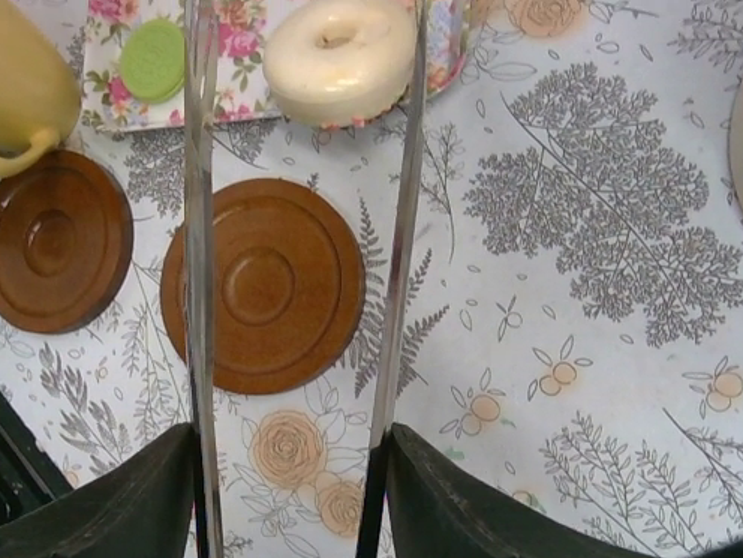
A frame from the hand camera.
After turning this image 90 degrees to the left, is the floral tray @ [111, 26] in the top or bottom half?
A: top B: bottom
B
Swinging the camera to the left, is the floral tray @ [111, 26] lost from view earlier or later than the middle of the current shot?
A: earlier B: later
B
